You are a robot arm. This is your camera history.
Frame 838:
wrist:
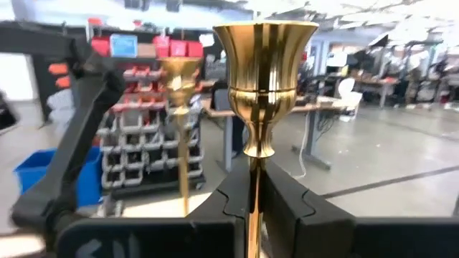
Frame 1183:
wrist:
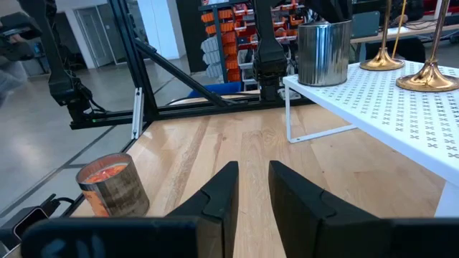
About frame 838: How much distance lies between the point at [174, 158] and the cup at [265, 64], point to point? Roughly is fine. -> Straight line: 2.1m.
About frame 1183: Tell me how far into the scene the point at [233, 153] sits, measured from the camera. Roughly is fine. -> The depth is 0.5m.
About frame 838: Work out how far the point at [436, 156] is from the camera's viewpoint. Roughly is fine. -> 3.2m or so.
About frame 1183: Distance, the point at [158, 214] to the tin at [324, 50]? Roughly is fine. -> It's about 0.3m.
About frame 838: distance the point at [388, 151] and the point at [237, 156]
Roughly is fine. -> It's about 2.3m.
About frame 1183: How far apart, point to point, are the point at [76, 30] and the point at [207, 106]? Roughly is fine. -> About 5.5m.
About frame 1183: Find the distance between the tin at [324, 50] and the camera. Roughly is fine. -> Depth: 0.3m.
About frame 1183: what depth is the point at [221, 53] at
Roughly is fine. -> 2.6m from the camera.
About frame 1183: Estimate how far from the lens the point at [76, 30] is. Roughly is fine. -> Estimated at 4.7m.
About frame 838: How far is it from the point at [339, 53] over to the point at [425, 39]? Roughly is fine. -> Looks like 1.9m.
